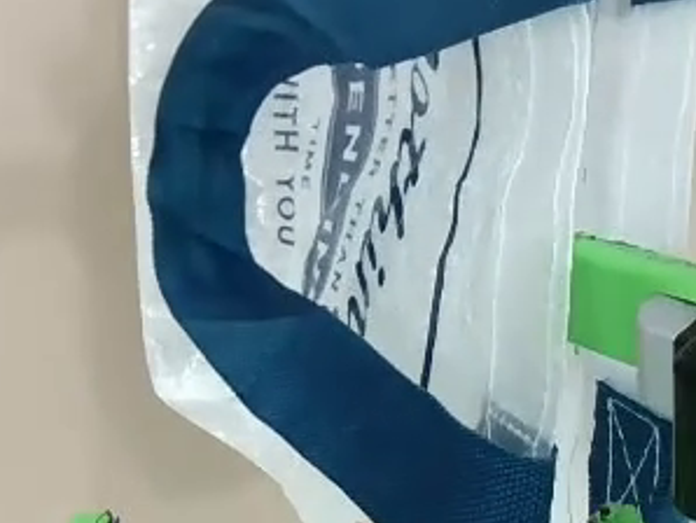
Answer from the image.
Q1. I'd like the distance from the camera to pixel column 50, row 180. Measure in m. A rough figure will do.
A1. 0.35 m.

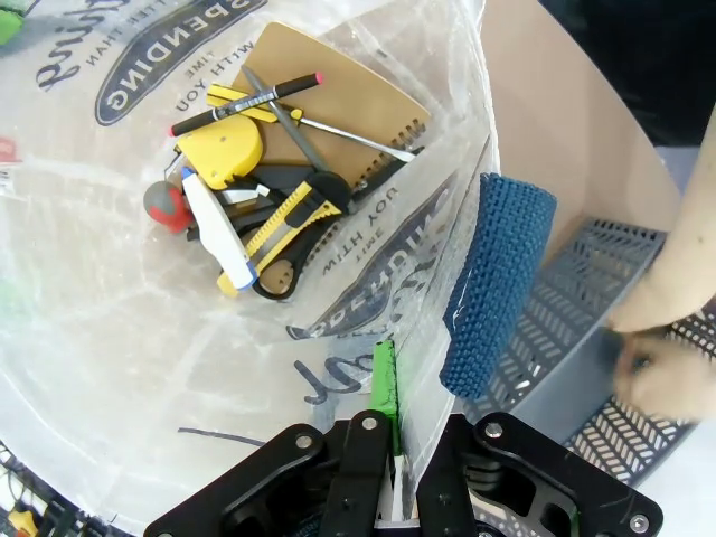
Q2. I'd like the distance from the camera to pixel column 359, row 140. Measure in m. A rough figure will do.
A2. 0.16 m.

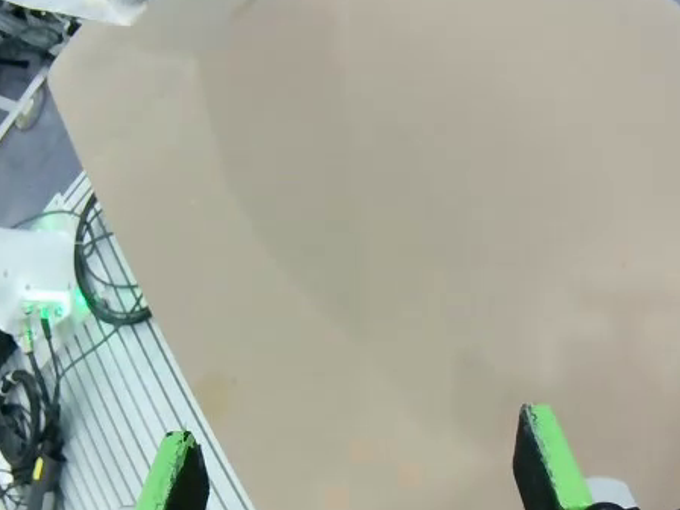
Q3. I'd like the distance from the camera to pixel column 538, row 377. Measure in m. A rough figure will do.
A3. 0.32 m.

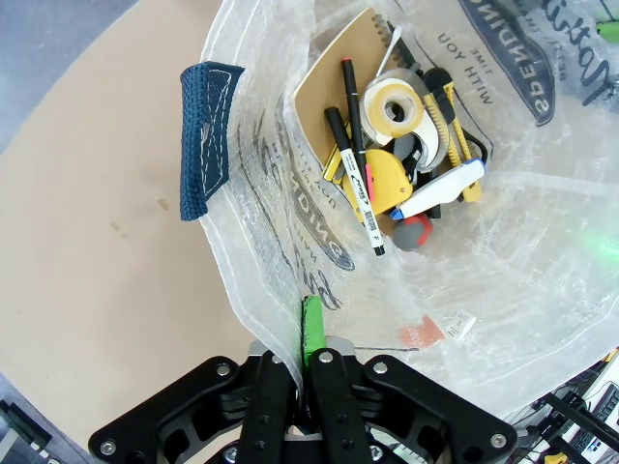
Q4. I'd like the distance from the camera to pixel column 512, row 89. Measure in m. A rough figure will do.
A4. 0.13 m.

